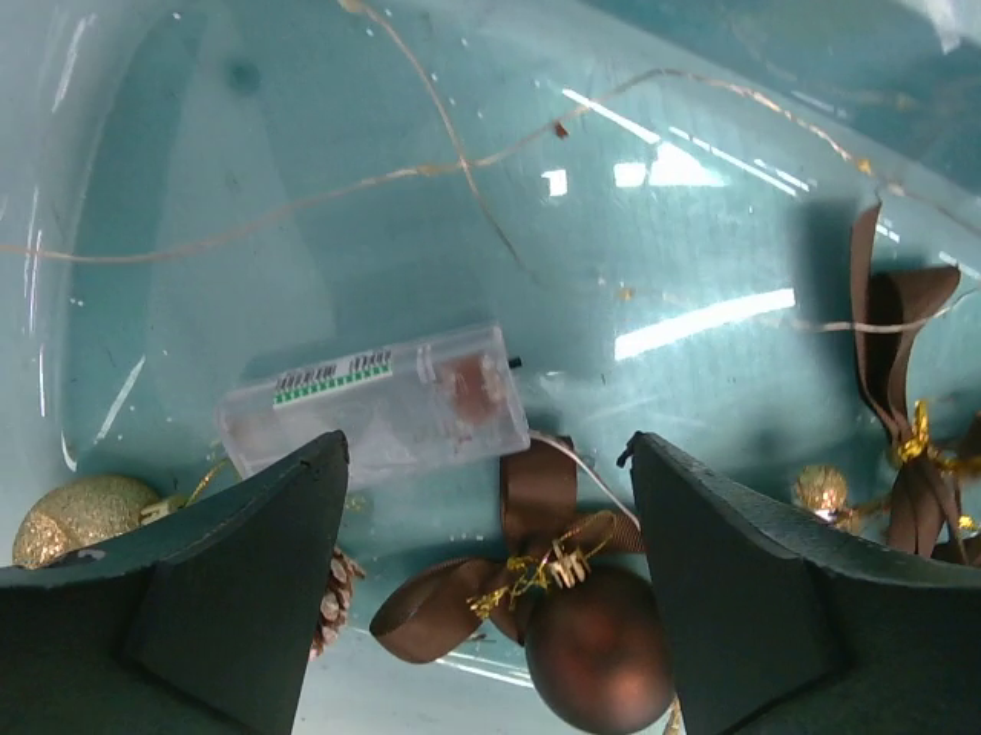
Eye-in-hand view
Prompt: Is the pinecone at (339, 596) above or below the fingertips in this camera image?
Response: Below.

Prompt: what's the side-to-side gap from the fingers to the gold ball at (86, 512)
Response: Left by 10.9 cm.

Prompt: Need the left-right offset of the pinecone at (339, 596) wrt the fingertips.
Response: Left by 4.3 cm.

